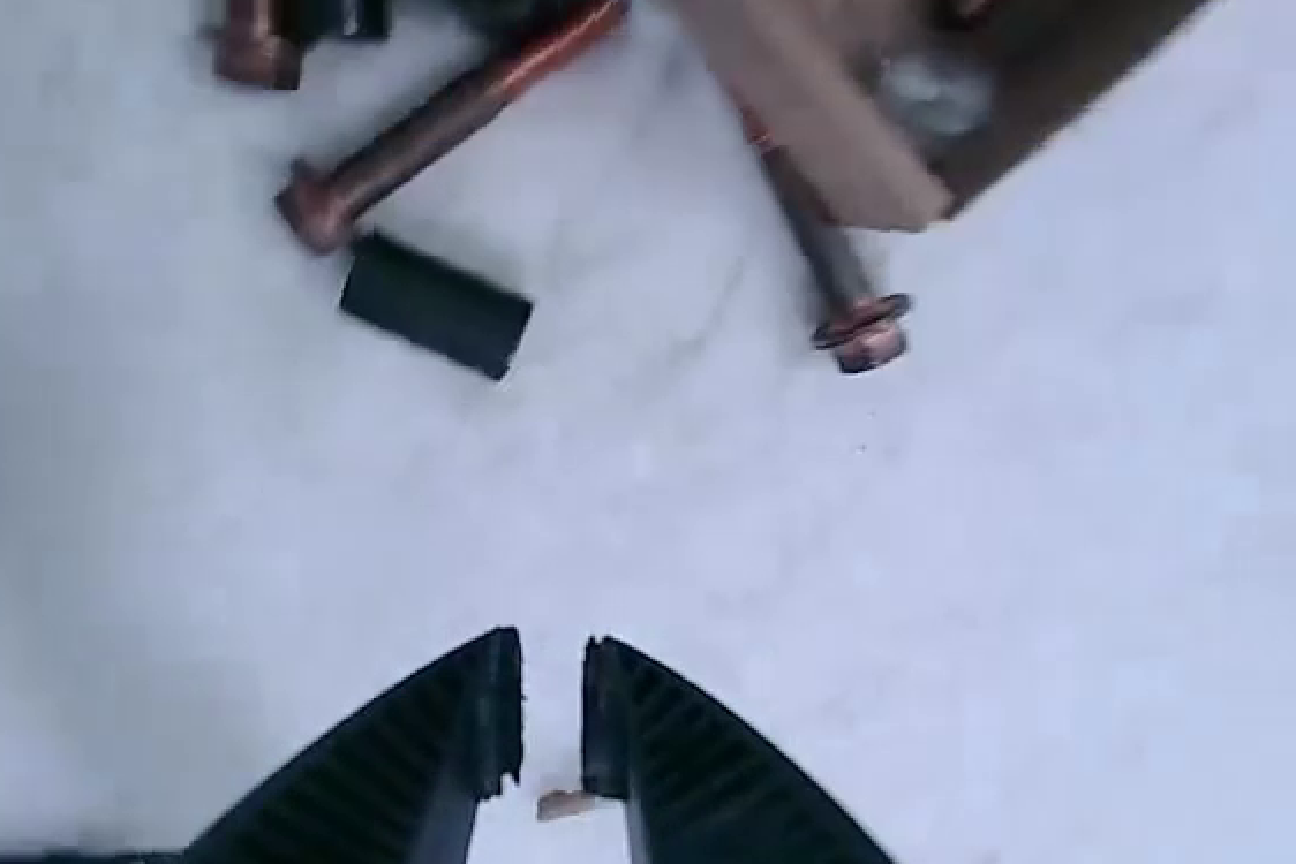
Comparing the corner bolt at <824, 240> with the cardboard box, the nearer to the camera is the cardboard box.
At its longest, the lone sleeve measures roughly 3.4 cm.
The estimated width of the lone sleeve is 1.7 cm.
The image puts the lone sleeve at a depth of 19.7 cm.
